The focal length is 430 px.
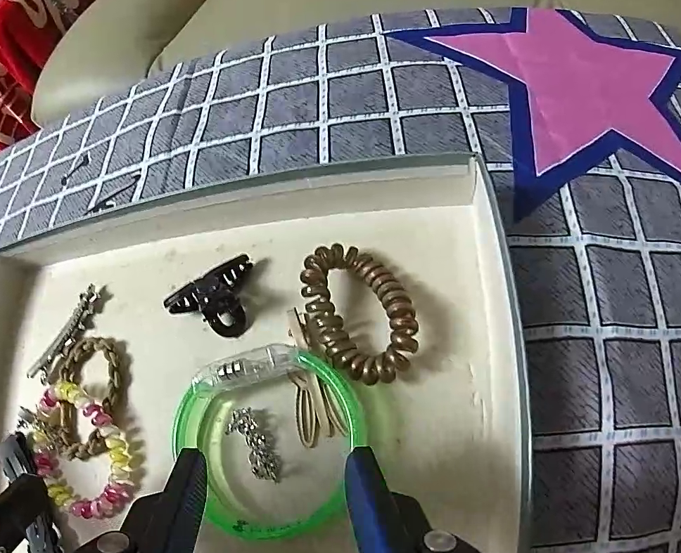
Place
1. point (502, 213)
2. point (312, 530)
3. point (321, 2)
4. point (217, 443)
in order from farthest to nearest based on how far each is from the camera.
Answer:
1. point (321, 2)
2. point (502, 213)
3. point (217, 443)
4. point (312, 530)

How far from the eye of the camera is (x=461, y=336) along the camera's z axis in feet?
0.55

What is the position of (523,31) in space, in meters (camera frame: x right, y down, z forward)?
(0.130, -0.172, 0.244)

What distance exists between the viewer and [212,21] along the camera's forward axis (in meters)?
0.52

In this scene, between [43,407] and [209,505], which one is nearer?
[209,505]

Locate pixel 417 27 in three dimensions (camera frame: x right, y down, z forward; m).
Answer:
(0.058, -0.172, 0.259)

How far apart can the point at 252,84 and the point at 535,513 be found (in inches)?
11.05

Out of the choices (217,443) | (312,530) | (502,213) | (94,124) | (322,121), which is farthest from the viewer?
(94,124)

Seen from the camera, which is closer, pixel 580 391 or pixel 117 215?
pixel 580 391

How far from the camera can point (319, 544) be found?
140 mm

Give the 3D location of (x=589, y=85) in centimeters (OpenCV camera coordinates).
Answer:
(15.5, -12.3, 21.6)

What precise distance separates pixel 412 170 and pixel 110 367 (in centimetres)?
16.4

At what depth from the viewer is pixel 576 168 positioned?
19.2cm

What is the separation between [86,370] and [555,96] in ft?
0.98

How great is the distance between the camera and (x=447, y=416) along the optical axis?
15.4 cm

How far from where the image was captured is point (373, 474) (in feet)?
0.32

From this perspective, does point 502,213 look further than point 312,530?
Yes

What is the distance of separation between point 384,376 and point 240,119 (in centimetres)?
18.1

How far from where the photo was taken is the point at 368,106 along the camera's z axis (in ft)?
0.76

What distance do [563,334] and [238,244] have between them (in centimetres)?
15.2

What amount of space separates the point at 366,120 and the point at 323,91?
1.51 inches

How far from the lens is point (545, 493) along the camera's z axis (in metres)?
0.14

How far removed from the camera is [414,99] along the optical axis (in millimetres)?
228
